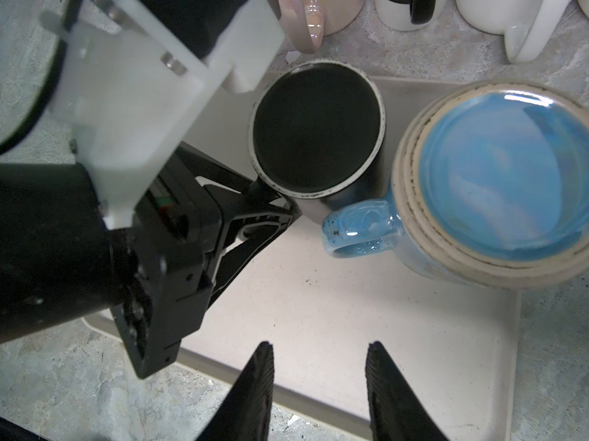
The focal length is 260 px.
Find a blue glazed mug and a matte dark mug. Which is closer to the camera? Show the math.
Blue glazed mug: pixel (502, 207), depth: about 10.0 cm
Matte dark mug: pixel (317, 120), depth: about 14.8 cm
Compare the depths: 10.0 < 14.8
Answer: blue glazed mug
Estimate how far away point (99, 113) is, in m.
0.081
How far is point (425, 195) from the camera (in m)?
0.107
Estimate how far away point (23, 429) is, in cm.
25.3
